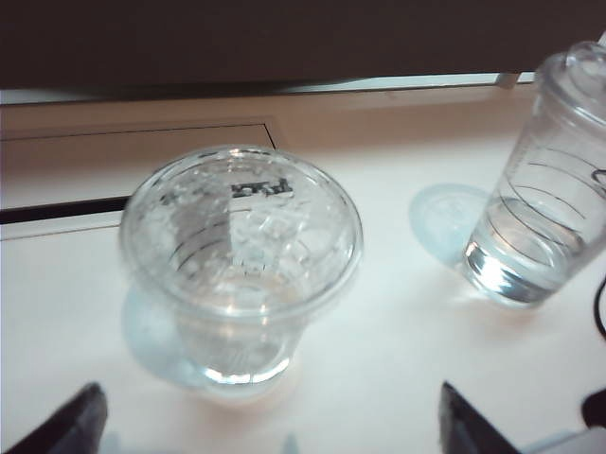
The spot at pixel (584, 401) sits 0.255 m from the camera.
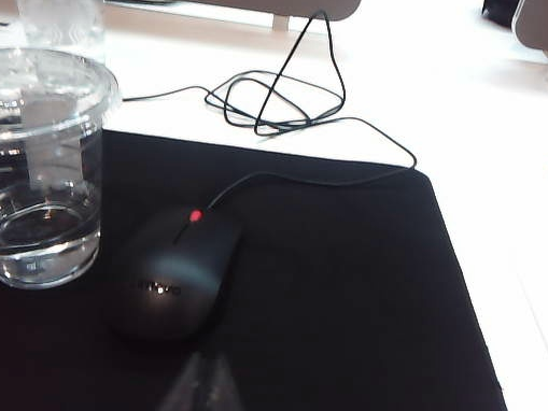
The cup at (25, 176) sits 0.214 m from the camera.
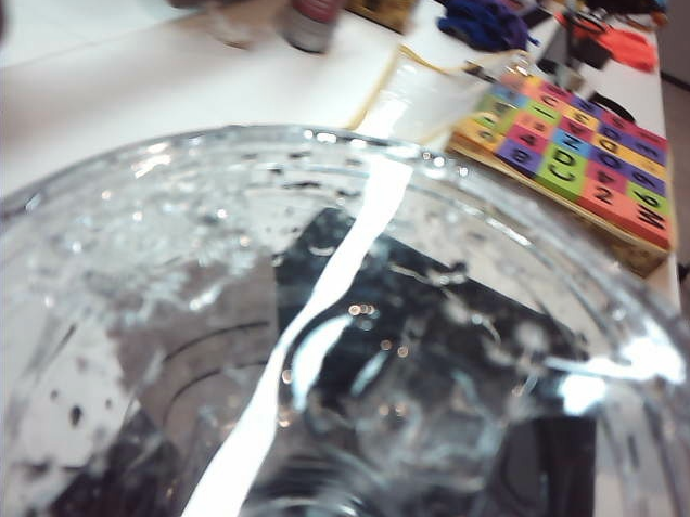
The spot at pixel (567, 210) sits 0.537 m from the camera.
